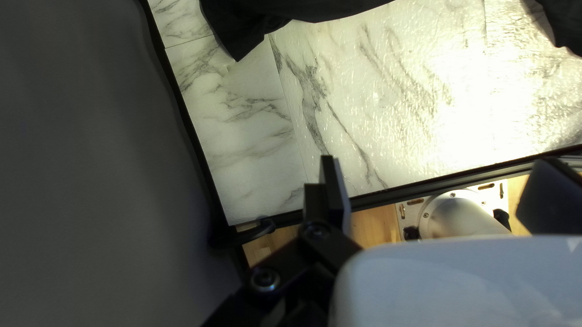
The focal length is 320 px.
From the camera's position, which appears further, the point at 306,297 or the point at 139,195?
the point at 139,195

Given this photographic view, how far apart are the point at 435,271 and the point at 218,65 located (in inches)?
19.17

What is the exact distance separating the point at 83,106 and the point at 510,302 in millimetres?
389

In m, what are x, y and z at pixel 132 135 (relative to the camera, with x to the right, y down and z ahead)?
(-0.197, -0.046, 0.407)

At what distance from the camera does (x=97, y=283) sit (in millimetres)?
318

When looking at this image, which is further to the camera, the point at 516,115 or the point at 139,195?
the point at 516,115

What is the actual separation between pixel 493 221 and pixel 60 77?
54.5cm

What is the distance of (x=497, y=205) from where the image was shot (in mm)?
564

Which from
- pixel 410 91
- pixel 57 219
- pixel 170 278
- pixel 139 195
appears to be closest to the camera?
pixel 57 219

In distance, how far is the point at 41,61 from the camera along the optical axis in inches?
11.97

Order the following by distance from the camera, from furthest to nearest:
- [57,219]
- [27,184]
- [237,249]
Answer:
[237,249] > [57,219] > [27,184]

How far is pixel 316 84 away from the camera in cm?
50.9

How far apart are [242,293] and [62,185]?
28.2 cm

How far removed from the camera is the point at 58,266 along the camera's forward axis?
0.282 m

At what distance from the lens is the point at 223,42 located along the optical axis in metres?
0.475

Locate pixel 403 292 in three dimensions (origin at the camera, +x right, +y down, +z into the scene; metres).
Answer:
(0.023, 0.026, 0.071)

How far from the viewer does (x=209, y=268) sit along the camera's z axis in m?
0.548

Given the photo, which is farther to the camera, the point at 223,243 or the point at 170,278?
the point at 223,243

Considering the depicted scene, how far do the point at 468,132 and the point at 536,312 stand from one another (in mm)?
525

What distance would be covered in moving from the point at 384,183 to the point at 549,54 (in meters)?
0.301

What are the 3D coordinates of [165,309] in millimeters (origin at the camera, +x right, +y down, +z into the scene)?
(-158, 170, 414)

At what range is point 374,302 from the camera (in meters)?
0.070

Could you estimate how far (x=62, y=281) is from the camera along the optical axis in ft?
0.928
